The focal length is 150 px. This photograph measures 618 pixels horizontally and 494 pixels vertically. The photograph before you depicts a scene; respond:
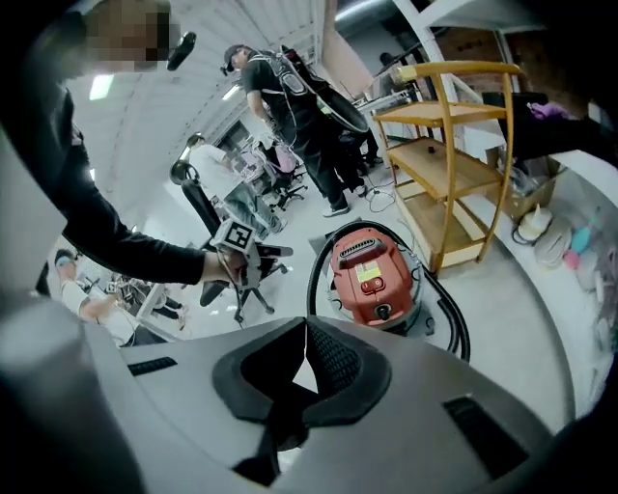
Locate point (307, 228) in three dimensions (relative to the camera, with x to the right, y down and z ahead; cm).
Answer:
(2.6, -19.0, 164.9)

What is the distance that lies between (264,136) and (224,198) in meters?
1.146

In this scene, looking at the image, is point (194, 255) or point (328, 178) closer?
point (194, 255)

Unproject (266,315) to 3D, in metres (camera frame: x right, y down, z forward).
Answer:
(-0.305, 0.562, 1.088)

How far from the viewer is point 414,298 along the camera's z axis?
328 millimetres

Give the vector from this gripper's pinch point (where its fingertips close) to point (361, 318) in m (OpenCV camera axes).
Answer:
(0.157, 0.145, 0.246)

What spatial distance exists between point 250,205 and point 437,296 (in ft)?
6.227

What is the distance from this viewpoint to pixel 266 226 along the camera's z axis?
1.994 metres

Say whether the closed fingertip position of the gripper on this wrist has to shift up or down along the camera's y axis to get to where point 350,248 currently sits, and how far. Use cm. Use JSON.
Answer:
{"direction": "up", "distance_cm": 4.3}

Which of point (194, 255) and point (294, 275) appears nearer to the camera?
point (194, 255)

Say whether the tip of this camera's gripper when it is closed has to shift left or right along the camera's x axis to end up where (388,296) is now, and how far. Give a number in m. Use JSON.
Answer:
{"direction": "right", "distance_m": 0.207}

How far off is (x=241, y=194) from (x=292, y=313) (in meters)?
1.393

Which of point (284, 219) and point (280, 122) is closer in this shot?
point (280, 122)

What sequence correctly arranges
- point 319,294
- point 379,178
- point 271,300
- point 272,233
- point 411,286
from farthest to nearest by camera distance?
point 272,233 > point 379,178 > point 271,300 > point 319,294 > point 411,286

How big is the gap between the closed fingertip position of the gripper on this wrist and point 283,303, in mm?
1064

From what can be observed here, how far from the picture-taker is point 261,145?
186.6 centimetres

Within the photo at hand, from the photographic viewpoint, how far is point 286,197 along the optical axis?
103.11 inches

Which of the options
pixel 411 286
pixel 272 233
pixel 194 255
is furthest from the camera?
pixel 272 233

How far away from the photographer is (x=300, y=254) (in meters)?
1.381

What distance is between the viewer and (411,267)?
377 millimetres

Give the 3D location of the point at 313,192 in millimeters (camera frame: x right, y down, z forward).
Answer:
(134, -869, 2343)

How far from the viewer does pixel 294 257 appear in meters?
1.416

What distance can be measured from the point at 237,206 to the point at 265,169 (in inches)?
34.41

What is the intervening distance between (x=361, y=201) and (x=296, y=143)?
820mm

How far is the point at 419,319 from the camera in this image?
51.4cm

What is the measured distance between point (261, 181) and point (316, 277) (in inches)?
88.69

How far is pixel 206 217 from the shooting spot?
31.01 inches
